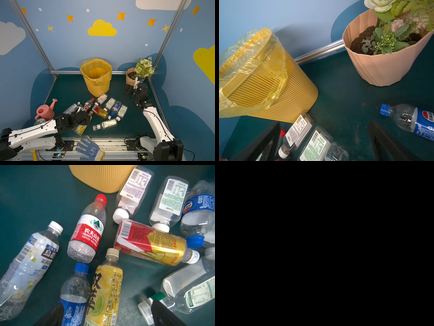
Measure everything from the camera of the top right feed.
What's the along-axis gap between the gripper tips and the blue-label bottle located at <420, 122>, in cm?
6.7

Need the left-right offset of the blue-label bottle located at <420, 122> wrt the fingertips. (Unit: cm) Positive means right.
21.9

